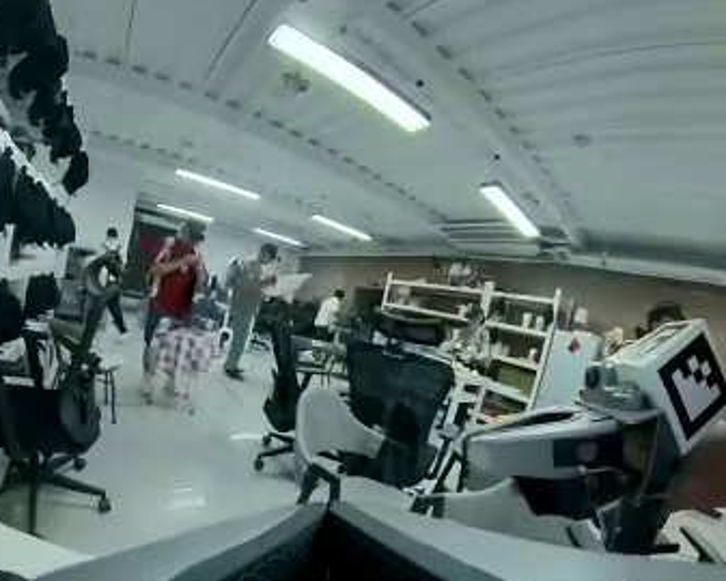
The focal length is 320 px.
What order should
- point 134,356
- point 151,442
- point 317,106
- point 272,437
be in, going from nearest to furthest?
point 151,442, point 272,437, point 317,106, point 134,356

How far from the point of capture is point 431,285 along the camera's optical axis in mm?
4496

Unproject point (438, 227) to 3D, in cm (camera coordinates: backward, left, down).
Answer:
(-459.5, -105.2, -89.5)

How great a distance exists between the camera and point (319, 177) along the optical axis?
446.4 cm

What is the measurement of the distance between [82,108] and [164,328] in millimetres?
3079

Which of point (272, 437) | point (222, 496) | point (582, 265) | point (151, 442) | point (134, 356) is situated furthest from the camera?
point (582, 265)

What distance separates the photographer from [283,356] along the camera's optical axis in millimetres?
1846

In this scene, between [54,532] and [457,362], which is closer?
[54,532]

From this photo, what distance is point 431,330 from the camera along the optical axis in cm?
142.1

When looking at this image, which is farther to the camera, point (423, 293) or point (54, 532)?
point (423, 293)

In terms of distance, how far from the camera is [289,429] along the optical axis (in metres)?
1.82

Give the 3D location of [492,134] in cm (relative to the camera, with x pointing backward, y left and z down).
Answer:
(-248.3, -102.8, -124.6)

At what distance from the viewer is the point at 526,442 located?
7.26 inches

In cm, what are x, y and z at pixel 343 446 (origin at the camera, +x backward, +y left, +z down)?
(-128.3, 7.2, 66.5)

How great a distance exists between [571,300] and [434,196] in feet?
7.23

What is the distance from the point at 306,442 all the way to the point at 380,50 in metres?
2.37

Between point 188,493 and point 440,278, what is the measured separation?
401.2 centimetres

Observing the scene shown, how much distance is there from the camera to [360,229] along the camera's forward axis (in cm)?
507.1

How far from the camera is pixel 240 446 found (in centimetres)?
203.5

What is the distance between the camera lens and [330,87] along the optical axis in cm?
256.3

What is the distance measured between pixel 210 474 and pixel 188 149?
4240mm

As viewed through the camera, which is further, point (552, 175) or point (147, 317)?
point (552, 175)

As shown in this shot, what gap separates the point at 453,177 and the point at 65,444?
4.04 metres
